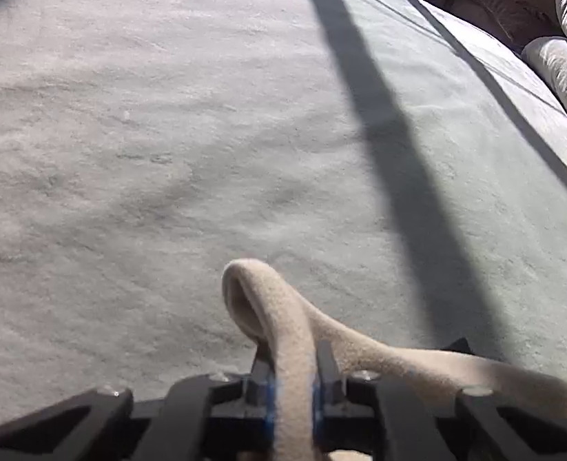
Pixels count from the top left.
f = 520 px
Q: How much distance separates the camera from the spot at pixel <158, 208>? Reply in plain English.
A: Looking through the camera, the spot at pixel <158, 208> is about 9.1 inches away.
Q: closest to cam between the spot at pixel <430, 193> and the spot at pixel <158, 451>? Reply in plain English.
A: Depth-wise, of the spot at pixel <430, 193> and the spot at pixel <158, 451>, the nearer is the spot at pixel <158, 451>.
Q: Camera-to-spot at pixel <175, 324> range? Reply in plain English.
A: The distance between the camera and the spot at pixel <175, 324> comes out to 7.3 inches.
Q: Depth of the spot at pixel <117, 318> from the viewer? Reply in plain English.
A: The range from the camera to the spot at pixel <117, 318> is 7.0 inches.
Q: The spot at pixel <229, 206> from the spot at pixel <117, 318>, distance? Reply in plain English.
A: The 3D distance between the spot at pixel <229, 206> and the spot at pixel <117, 318> comes to 3.7 inches.
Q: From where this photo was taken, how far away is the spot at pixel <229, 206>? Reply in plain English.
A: The distance between the lens and the spot at pixel <229, 206> is 10.0 inches.
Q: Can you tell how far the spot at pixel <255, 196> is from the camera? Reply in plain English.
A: Seen from the camera, the spot at pixel <255, 196> lies at a depth of 10.6 inches.
